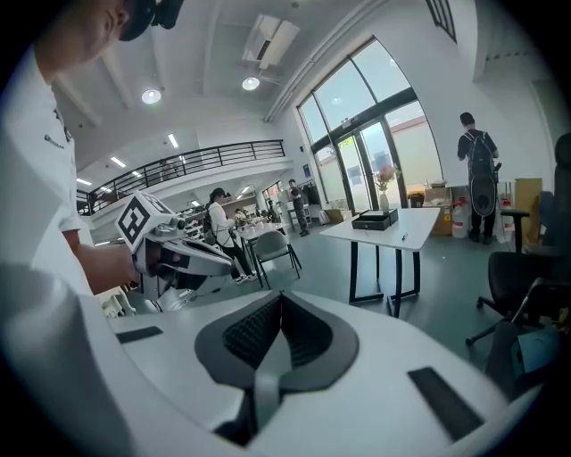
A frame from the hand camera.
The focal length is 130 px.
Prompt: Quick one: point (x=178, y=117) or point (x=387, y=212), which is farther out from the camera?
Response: point (x=178, y=117)

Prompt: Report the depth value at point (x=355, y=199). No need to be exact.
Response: 3.8 m

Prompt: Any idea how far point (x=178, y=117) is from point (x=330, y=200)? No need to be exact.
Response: 6.3 m

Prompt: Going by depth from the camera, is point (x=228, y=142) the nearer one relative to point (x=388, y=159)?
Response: no

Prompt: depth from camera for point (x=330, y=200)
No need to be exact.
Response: 4.6 m

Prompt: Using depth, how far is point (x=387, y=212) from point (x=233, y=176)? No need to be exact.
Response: 4.5 m

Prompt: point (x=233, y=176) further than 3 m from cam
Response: yes

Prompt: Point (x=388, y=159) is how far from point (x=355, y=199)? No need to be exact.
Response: 1.5 m

